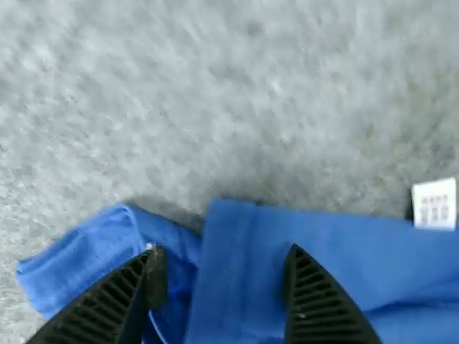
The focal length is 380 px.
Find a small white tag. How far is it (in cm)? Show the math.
Position in the image: (434, 203)
Edges: (433, 182), (434, 228)
Size in the image = √((434 − 433)² + (228 − 182)²) = 46 px
Actual size ≈ 1.7 cm
Depth = focal length × actual size / size in the image = 380 × 1.7 / 46 = 14.0 cm
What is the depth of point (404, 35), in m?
0.112
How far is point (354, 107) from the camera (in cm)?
12.3
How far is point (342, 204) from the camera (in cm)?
13.7
